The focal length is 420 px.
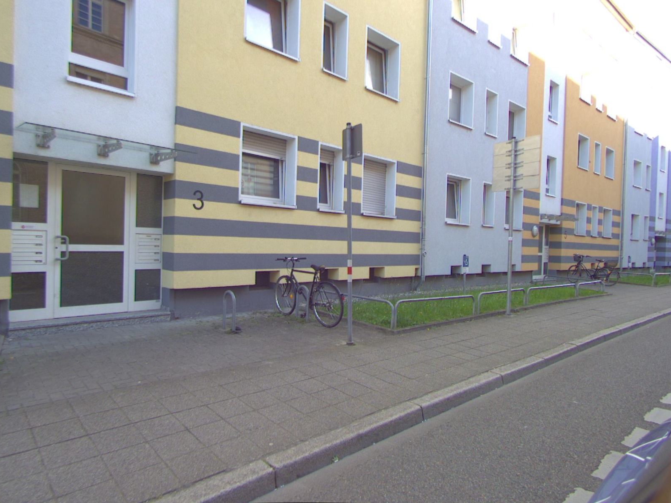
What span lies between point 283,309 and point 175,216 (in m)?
2.43

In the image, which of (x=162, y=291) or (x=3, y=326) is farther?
(x=162, y=291)

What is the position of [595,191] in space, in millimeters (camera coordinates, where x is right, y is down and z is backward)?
(11479, -2580, -19351)

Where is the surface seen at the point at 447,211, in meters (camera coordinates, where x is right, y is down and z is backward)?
(3.46, -1.21, -13.25)

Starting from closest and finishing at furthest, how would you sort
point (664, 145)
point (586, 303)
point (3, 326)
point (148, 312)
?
point (3, 326) → point (148, 312) → point (586, 303) → point (664, 145)

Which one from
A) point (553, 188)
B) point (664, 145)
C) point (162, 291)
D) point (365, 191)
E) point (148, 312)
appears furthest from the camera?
point (664, 145)

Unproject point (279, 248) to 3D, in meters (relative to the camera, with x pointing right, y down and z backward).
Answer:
(-1.08, -0.05, -7.85)

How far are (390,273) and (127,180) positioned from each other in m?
6.31

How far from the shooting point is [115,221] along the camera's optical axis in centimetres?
608

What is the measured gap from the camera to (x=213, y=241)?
269 inches

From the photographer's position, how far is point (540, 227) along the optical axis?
15.5 m

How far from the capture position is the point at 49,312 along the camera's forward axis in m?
5.54

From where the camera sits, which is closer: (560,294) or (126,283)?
(126,283)

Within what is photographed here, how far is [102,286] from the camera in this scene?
5.96 m

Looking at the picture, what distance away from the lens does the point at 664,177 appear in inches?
1013

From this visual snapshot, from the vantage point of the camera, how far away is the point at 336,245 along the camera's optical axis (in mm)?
8933

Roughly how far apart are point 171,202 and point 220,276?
142cm

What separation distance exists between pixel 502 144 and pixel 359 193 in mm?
3134

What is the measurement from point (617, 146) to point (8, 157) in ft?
79.5

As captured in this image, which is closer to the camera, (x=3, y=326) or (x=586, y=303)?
(x=3, y=326)

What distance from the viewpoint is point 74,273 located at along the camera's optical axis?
5.69 meters

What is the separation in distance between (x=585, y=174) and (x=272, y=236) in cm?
1628

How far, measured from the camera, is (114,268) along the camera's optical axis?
6.13m
